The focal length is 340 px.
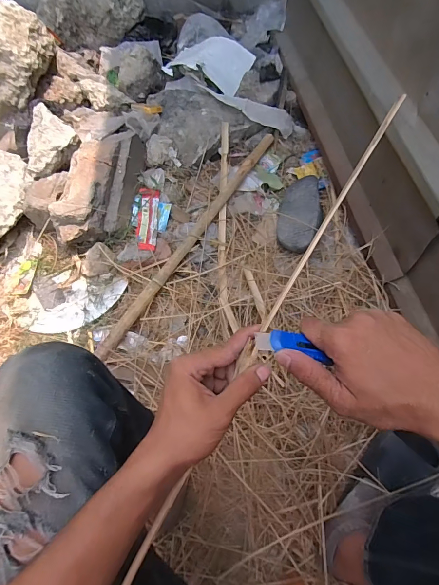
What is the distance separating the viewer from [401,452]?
0.650 m

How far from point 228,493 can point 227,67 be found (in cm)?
122.2

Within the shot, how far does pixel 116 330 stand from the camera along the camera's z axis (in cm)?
84.1

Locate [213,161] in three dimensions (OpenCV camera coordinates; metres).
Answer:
(-0.019, -0.411, 1.068)

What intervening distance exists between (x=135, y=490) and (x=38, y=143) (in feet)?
3.219

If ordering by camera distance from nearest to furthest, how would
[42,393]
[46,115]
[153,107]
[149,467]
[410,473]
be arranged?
[149,467] → [42,393] → [410,473] → [46,115] → [153,107]

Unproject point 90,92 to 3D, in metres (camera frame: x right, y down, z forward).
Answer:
(-0.415, -0.646, 1.092)

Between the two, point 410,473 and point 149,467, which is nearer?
point 149,467

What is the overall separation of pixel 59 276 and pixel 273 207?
630mm

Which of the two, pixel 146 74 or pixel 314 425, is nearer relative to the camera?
pixel 314 425

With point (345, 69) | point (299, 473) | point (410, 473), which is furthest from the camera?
point (345, 69)

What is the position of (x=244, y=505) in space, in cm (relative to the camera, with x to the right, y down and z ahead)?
(4.9, 41.7, 68.7)

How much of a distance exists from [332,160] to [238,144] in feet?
0.969

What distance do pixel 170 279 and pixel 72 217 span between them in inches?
11.32

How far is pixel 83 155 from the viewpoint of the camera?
908mm

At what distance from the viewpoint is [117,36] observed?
4.065ft

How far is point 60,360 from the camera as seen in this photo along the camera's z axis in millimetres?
348

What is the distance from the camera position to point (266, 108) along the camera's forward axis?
1.068 metres

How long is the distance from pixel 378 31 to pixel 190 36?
733 millimetres

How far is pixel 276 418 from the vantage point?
736 mm

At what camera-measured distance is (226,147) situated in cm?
101.8

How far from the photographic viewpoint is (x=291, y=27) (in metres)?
1.162
